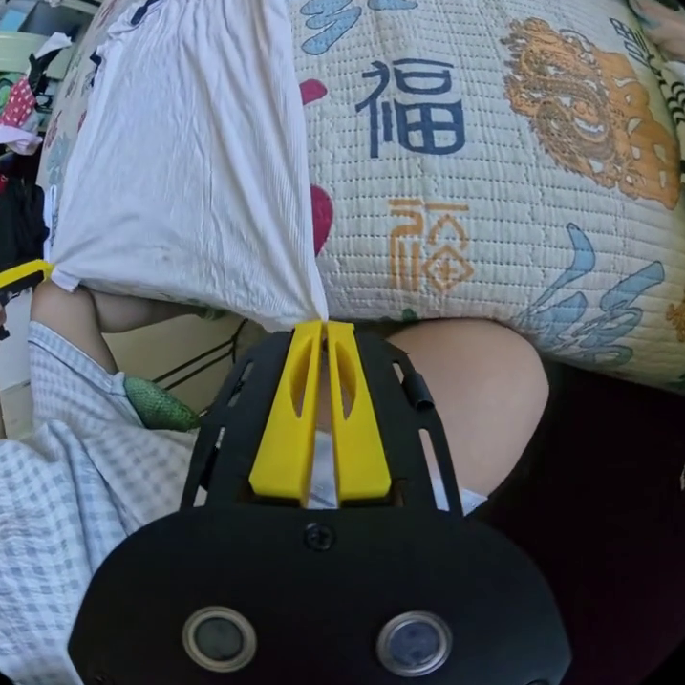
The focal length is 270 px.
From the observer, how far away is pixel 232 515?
0.048 m

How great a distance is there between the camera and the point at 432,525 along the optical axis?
48 millimetres

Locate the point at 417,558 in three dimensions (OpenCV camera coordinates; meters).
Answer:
(0.016, 0.043, 0.043)

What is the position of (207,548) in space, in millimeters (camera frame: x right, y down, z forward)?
(-26, 42, 41)

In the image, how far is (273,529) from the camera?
4.6cm

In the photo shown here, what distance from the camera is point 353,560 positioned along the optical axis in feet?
0.140

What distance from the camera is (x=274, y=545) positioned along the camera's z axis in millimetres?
44

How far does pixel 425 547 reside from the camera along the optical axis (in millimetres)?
45

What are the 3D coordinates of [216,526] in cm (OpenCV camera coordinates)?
(-2.6, 3.9, 4.5)

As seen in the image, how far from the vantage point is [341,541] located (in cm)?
4.6

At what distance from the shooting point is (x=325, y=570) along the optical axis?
40 mm

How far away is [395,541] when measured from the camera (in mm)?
46
